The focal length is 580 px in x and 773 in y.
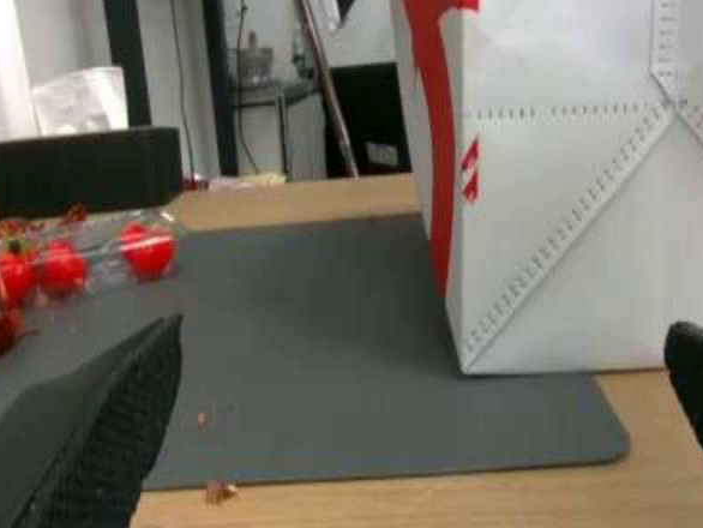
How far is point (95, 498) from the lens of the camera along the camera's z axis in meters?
0.086

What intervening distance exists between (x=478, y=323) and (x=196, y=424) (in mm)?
136

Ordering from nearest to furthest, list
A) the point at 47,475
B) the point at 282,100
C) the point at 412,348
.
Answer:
the point at 47,475 → the point at 412,348 → the point at 282,100

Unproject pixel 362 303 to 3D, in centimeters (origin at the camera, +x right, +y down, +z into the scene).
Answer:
(0.9, 2.0, 38.3)

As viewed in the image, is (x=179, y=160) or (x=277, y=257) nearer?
(x=277, y=257)

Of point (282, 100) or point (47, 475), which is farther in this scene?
point (282, 100)

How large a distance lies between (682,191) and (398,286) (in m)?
0.193

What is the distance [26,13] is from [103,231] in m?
0.513

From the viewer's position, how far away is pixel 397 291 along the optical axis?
39.5 centimetres

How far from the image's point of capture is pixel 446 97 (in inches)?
11.10

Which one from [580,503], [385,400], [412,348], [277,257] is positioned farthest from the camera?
[277,257]

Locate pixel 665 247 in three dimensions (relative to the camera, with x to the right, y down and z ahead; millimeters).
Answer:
(147, -5, 261)

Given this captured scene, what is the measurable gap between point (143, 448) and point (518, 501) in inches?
5.43

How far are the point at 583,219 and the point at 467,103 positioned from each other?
2.65 inches

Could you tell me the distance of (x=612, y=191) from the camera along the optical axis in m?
0.259

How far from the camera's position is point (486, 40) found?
0.830 ft

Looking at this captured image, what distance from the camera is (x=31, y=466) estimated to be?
78 mm

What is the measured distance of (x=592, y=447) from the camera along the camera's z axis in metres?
0.215

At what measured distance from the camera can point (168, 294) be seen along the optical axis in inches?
17.60

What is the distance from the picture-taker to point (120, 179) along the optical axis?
77.7 centimetres

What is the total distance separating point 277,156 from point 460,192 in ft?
5.958

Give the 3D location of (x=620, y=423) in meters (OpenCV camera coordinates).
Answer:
(0.112, 0.049, 0.229)
